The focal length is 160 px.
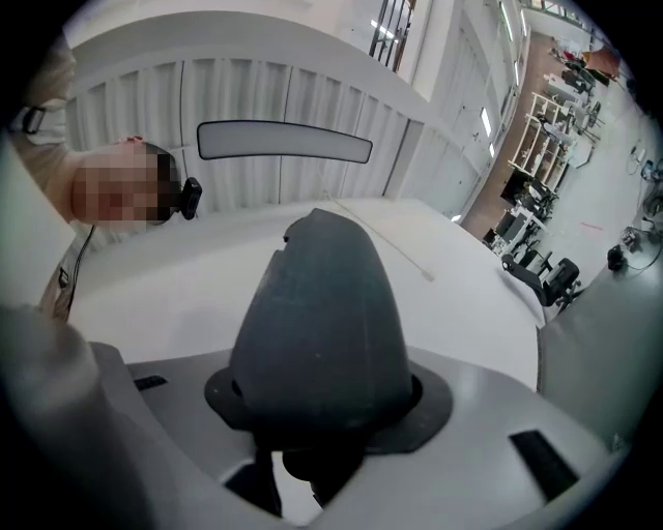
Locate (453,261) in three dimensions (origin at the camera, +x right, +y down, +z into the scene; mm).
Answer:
(1168, -35, 1270)

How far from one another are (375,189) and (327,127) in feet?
3.715

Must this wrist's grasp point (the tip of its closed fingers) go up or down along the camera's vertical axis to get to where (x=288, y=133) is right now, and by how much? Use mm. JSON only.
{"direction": "up", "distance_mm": 832}

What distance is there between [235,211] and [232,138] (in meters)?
0.673

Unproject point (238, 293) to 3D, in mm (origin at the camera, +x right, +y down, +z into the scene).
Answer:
(-426, 132, 660)

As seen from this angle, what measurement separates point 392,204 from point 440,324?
1.777m

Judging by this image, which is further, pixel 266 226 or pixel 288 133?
pixel 266 226

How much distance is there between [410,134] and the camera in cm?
154.1

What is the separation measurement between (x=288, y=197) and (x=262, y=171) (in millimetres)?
360

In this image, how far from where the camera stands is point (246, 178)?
1103 millimetres

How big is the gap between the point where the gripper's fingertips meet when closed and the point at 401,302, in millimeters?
822

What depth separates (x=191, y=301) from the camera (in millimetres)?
569

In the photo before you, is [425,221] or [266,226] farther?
[425,221]

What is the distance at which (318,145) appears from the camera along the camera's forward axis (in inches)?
35.11

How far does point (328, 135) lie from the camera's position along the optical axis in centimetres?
87.3

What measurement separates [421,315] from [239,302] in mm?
917

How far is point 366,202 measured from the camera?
1857mm

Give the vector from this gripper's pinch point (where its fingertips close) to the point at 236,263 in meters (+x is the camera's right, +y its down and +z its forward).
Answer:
(-0.508, -0.062, 0.677)

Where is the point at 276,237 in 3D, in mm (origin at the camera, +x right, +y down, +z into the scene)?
(-365, -184, 1005)

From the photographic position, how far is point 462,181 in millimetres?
3647

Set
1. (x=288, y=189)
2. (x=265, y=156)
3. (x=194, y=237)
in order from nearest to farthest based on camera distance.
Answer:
(x=194, y=237) → (x=265, y=156) → (x=288, y=189)

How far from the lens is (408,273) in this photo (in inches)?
39.29

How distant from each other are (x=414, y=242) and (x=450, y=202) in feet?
14.383

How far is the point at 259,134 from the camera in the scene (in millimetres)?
666

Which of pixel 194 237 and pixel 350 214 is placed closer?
pixel 194 237

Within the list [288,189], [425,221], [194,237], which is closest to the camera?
[194,237]

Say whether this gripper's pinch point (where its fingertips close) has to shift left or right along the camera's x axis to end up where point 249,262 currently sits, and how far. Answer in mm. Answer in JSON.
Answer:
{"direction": "left", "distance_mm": 443}
